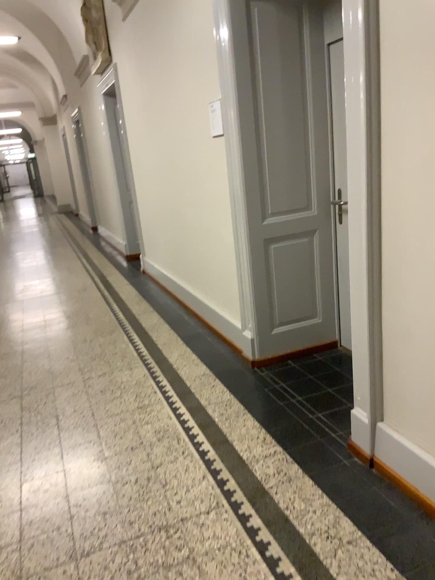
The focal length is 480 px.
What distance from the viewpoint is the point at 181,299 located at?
476cm

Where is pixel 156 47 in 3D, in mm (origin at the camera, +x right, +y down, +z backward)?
(-520, -2041, -4172)

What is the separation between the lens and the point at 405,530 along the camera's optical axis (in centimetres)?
178

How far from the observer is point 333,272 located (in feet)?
11.1

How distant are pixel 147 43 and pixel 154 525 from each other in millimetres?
4064

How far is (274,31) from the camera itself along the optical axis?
281 cm

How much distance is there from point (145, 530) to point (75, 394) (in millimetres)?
1405

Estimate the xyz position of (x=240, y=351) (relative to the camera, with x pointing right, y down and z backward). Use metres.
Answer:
(0.17, 0.48, -3.43)

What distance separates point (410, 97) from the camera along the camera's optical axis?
1.60 m

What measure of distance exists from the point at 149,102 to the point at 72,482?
3637 mm

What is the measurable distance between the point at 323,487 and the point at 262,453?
0.37 metres

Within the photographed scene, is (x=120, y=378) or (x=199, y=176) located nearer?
(x=120, y=378)

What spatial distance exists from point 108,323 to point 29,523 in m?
2.54

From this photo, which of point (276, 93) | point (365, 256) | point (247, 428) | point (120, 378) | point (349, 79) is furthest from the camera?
point (120, 378)

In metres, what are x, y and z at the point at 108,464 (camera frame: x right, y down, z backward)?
(-0.53, 0.89, -2.36)

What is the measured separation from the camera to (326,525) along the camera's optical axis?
1834 mm

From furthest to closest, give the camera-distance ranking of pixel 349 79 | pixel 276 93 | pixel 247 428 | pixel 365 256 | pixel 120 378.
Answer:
pixel 120 378, pixel 276 93, pixel 247 428, pixel 365 256, pixel 349 79

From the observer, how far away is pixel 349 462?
2.18 meters

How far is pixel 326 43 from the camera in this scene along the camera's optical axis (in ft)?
9.45

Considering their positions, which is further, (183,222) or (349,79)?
(183,222)

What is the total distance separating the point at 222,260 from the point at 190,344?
2.35ft

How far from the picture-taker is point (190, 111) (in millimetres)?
3607

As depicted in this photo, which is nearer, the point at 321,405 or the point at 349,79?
the point at 349,79
